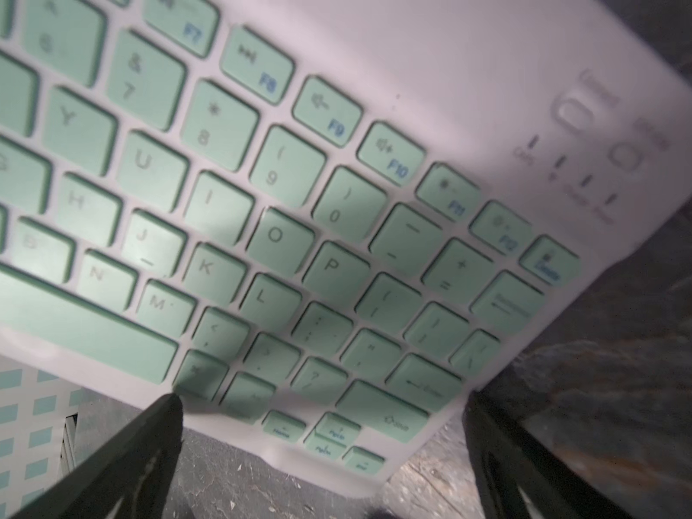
Q: Quick one: depth of the spot at pixel 126,418?
A) 0.124 m
B) 0.199 m
C) 0.319 m
A: C)
Q: Which one is less deep in the scene, the spot at pixel 75,117 or the spot at pixel 217,461?
A) the spot at pixel 217,461
B) the spot at pixel 75,117
A: B)
Q: camera to the spot at pixel 156,277 distance pls
A) 0.080 m
B) 0.051 m
A: A)
